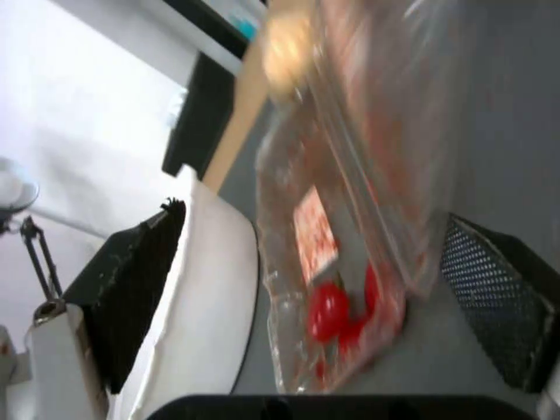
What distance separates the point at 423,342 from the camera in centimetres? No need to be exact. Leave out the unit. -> 15
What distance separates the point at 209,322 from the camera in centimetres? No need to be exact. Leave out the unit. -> 26
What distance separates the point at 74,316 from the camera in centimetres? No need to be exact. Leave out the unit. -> 7
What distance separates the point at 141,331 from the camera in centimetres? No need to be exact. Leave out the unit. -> 9
